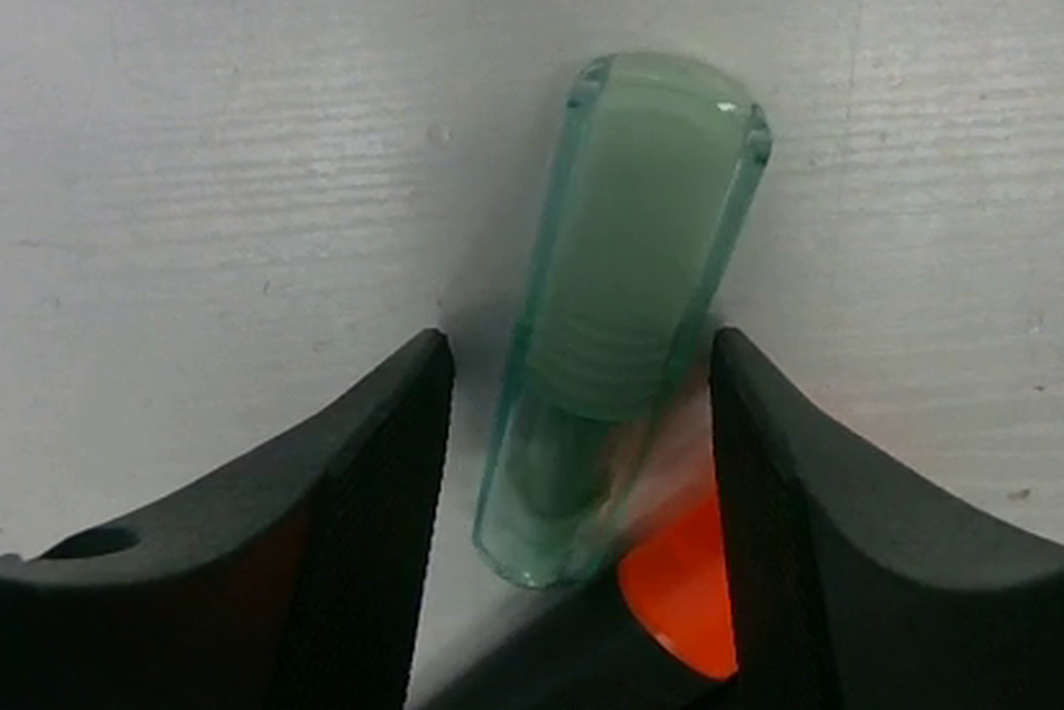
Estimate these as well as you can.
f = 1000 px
<question>If the photo is rotated 90 degrees clockwise, which ends up farther right: the orange highlighter at (634, 647) or the translucent pale-green highlighter at (667, 142)?</question>
<answer>The translucent pale-green highlighter</answer>
<question>Which of the orange highlighter at (634, 647) or the translucent pale-green highlighter at (667, 142) has the larger y coordinate if y increases upward in the image?</question>
<answer>The translucent pale-green highlighter</answer>
